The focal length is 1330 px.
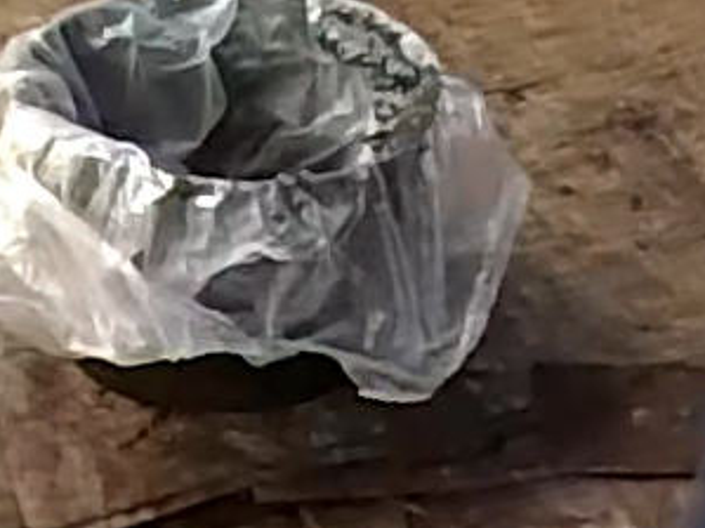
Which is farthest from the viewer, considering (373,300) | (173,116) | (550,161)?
(550,161)

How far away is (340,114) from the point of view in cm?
93.0

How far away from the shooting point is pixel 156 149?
0.93 m

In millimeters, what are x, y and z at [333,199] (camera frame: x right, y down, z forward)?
(-11, -37, 751)

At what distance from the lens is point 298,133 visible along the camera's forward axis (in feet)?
3.08

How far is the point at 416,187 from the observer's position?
0.79 m

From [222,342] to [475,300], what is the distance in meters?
0.15

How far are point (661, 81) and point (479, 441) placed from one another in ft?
1.29

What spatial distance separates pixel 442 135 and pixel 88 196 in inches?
8.32

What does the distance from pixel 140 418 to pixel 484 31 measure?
46.8cm

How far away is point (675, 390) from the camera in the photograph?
876mm

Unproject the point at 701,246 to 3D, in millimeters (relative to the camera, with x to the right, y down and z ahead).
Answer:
(245, -14, 970)

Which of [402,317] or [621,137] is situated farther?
[621,137]

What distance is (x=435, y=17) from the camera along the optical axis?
3.655ft

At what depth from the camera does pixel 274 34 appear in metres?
0.92

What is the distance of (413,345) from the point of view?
0.80 metres

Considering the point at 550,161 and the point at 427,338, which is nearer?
the point at 427,338

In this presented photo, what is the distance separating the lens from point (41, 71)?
0.83 meters

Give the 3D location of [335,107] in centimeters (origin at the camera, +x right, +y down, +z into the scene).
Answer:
(-1.2, -11.0, 92.9)

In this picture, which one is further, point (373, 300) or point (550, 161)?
point (550, 161)

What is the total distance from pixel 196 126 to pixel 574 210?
0.29 m

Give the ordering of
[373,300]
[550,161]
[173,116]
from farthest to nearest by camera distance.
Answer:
[550,161], [173,116], [373,300]

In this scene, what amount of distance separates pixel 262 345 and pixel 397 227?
0.345ft
